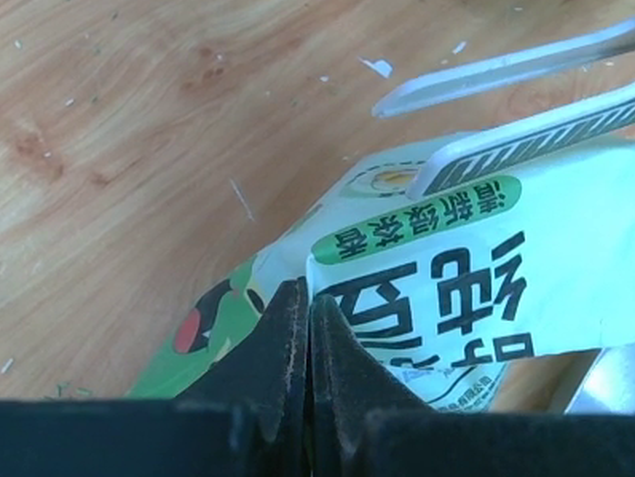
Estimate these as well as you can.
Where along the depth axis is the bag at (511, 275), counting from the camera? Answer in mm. About 164 mm from the camera.
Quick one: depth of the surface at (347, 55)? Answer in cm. I'd estimate 30.4 cm.
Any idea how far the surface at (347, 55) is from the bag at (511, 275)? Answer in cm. About 17.5 cm apart.
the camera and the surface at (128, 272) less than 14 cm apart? No.
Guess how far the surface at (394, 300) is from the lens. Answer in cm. I'd estimate 15.7 cm.
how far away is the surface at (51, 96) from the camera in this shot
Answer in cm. Estimated at 28.8 cm.
